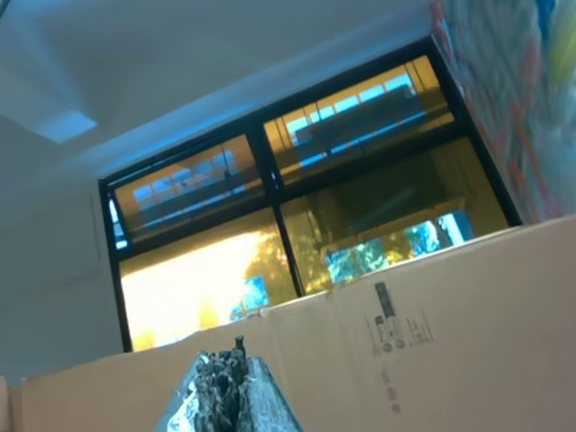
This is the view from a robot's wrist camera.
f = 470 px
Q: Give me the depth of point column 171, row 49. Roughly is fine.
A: Depth: 259 cm.
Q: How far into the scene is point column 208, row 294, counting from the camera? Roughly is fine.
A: About 294 cm.
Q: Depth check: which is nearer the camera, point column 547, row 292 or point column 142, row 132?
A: Point column 547, row 292 is nearer the lens.
